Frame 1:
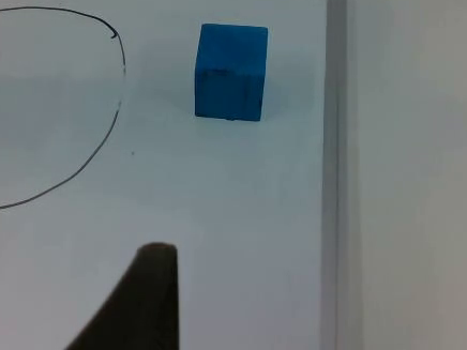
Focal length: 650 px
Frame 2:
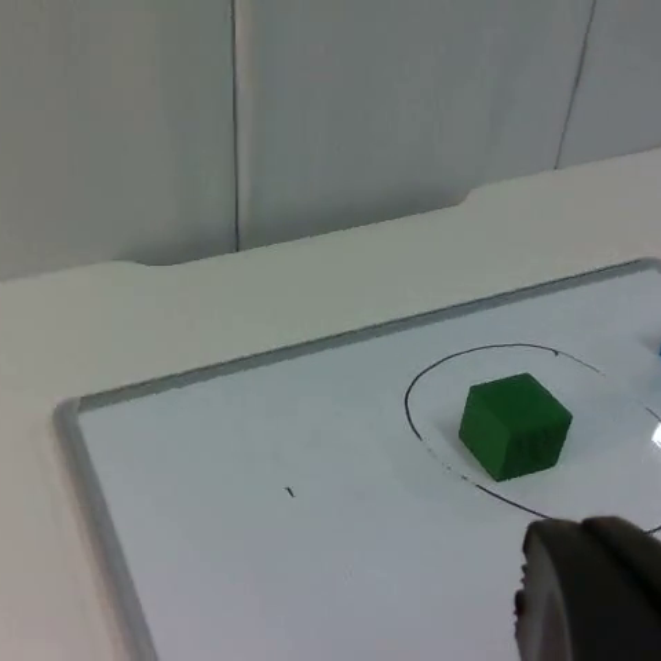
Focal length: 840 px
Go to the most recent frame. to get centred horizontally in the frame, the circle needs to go left.
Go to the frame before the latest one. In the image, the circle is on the left.
